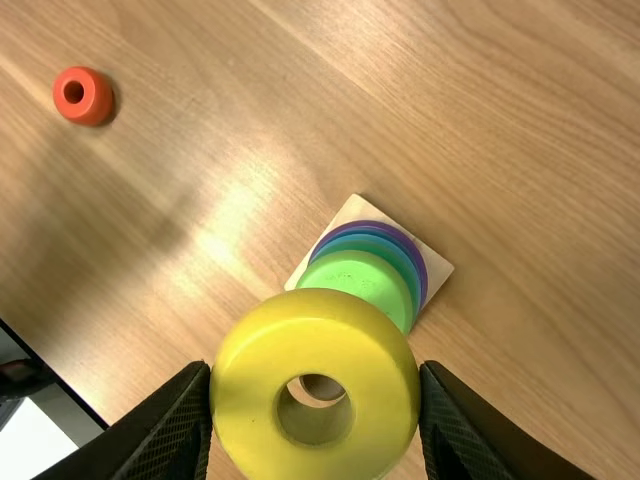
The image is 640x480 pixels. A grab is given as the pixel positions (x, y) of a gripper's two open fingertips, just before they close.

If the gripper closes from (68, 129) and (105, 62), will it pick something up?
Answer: Yes

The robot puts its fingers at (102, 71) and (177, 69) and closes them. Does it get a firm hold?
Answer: No

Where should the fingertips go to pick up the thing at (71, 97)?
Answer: [[78, 138], [103, 59]]

